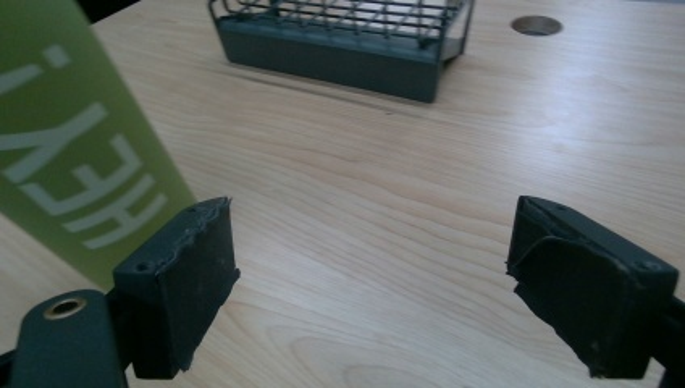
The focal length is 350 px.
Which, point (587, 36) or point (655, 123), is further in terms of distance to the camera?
point (587, 36)

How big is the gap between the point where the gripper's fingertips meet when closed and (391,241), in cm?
11.8

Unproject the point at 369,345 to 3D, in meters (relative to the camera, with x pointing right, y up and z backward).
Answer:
(0.014, -0.080, -0.185)

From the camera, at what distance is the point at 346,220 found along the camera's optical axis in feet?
0.786

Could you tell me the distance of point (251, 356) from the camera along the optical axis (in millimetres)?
187

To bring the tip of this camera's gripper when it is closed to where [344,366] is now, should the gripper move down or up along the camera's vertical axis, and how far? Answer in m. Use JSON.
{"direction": "down", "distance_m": 0.082}

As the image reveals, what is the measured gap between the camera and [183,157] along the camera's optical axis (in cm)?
29.9

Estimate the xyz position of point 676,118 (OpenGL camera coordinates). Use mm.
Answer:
(260, 58, -272)

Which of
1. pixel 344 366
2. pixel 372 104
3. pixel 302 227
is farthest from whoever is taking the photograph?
pixel 372 104

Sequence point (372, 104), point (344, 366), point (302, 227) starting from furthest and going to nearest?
1. point (372, 104)
2. point (302, 227)
3. point (344, 366)

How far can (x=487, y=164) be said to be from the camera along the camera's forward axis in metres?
0.262

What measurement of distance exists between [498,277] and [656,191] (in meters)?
0.130

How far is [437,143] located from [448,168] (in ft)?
0.095

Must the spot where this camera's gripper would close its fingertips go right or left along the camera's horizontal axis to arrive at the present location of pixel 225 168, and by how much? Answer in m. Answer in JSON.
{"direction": "left", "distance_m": 0.102}

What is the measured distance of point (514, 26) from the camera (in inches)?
15.62

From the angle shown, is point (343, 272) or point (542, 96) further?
point (542, 96)

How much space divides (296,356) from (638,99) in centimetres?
33.5

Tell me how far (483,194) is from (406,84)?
0.121m

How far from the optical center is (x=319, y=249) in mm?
226

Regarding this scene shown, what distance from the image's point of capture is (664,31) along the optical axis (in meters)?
0.353

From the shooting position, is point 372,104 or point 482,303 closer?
point 482,303

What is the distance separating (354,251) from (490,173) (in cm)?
11.7

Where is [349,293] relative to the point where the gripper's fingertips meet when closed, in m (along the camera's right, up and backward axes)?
(-0.004, -0.052, -0.093)

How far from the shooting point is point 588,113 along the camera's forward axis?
0.286 metres

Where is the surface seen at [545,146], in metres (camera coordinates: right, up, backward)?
(0.155, 0.036, -0.267)

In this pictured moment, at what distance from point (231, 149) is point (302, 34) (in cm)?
12.9

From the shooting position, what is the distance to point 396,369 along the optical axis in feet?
0.578
